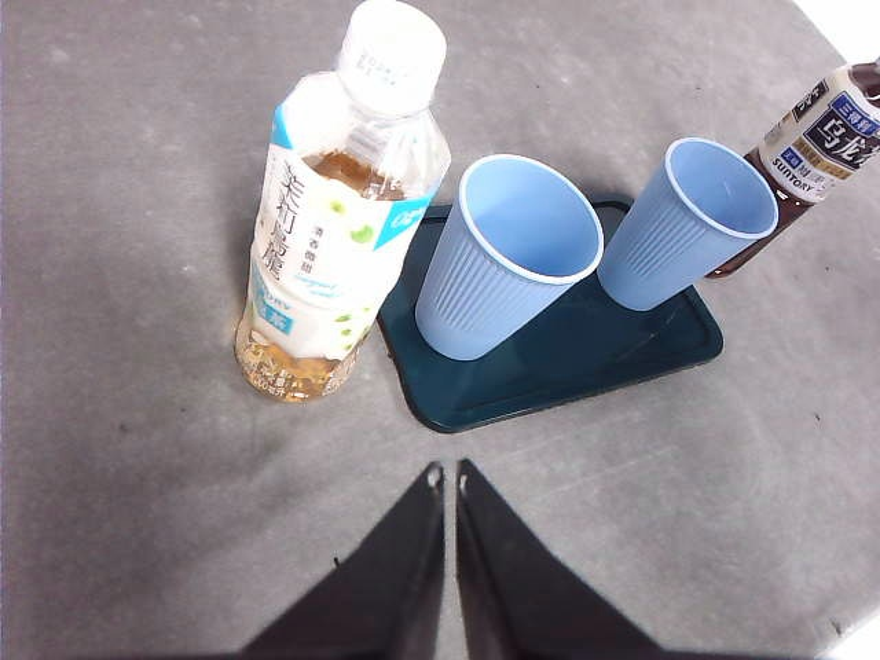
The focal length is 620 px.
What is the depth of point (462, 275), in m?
0.32
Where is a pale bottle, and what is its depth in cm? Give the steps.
Pixel: (333, 219)
Edges: (266, 166), (415, 234)
Span in pixels = sqrt((415 - 266)**2 + (234 - 166)**2) = 164 px
True span ~ 5.8 cm
Distance from the camera = focal length * true span / span in pixels = 620 * 5.8 / 164 = 21.9 cm
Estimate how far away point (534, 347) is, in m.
0.41
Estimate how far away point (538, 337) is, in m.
0.42
